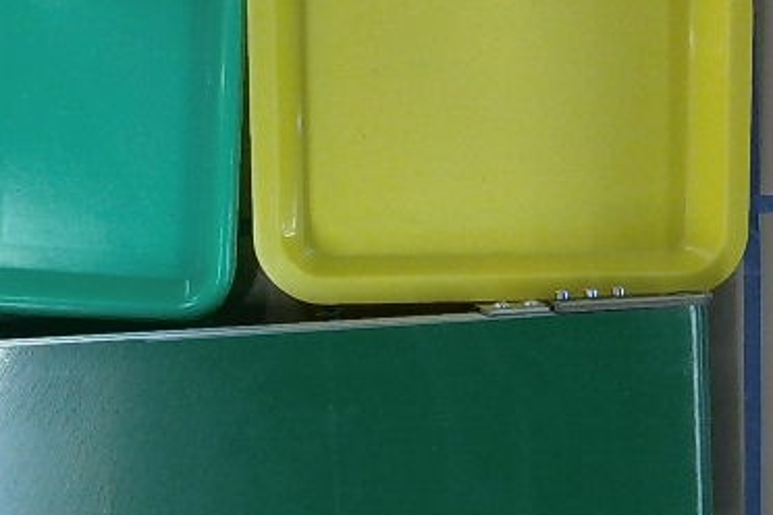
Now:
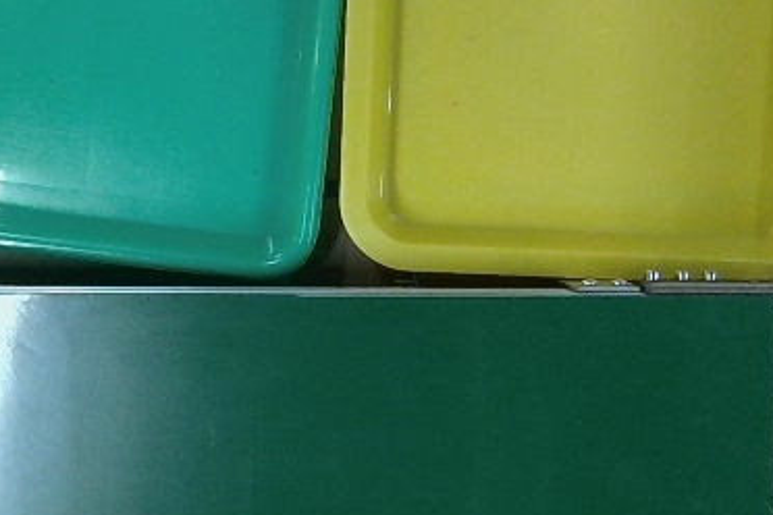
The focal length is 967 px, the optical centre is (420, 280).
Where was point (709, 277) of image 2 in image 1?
[618, 293]
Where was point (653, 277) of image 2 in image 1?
[563, 296]
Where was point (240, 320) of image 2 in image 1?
[156, 364]
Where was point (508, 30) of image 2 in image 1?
[411, 62]
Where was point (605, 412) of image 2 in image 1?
[524, 432]
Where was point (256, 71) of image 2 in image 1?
[166, 116]
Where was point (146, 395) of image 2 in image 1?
[67, 444]
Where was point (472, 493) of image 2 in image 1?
out of view
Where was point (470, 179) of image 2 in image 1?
[384, 210]
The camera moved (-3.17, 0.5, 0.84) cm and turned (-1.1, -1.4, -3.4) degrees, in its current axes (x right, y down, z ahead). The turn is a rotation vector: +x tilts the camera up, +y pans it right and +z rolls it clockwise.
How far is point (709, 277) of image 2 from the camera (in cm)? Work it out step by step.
Match in image 1: (618, 293)
Lens distortion: small
With the camera's turn undone = (618, 293) rotated by (1.1, 1.4, 3.4) degrees = (642, 287)
Shift in x = 642 − 709 = -67 px
Pixels from centre = 642 − 420 = 222 px
Depth = (focal length × move right − pixels from centre × move ahead) / shift = (967 × (-3.17) − 222 × 0.84) / (-67) = (-3065.39 − 186.48) / (-67) = -3251.87 / (-67) = 48.5 cm
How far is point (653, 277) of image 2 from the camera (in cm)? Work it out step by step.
Match in image 1: (563, 296)
Lens distortion: small
With the camera's turn undone = (563, 296) rotated by (1.1, 1.4, 3.4) degrees = (587, 287)
Shift in x = 587 − 653 = -66 px
Pixels from centre = 587 − 420 = 167 px
Depth = (focal length × move right − pixels from centre × move ahead) / shift = (967 × (-3.17) − 167 × 0.84) / (-66) = (-3065.39 − 140.28) / (-66) = -3205.67 / (-66) = 48.6 cm
